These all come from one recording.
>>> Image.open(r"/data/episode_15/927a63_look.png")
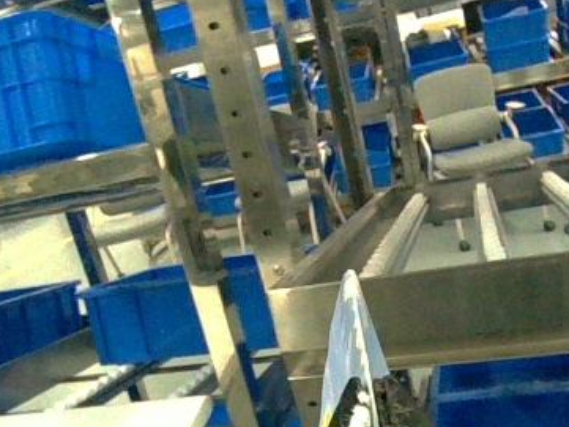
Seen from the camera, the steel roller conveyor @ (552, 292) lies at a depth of 22.8 in.
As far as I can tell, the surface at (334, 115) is 50.4 in from the camera.
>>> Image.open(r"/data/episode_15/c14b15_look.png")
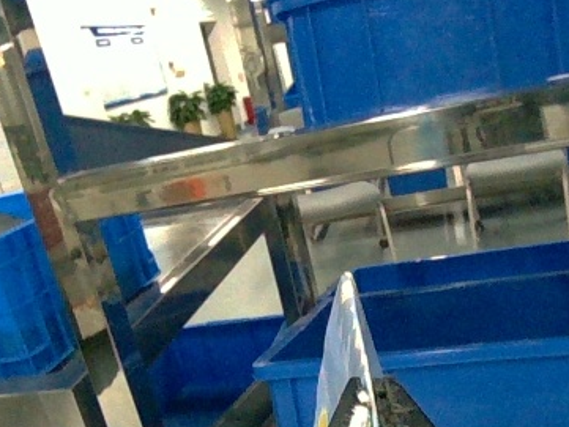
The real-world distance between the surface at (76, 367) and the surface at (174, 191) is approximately 10.4 in.
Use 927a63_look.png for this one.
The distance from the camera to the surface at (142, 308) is 50.8 in.
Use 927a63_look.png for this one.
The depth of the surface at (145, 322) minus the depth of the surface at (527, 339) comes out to 27.6 in.
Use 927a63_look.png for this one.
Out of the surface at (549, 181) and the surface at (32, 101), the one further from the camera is the surface at (549, 181).
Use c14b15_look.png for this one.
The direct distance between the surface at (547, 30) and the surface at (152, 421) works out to 23.5 in.
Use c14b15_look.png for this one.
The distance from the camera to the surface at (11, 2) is 21.5 in.
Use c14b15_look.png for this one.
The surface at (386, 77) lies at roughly 29.9 in from the camera.
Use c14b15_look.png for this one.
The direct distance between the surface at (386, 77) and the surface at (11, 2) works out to 16.1 in.
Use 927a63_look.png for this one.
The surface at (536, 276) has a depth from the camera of 22.8 in.
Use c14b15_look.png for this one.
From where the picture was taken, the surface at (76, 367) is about 26.9 in away.
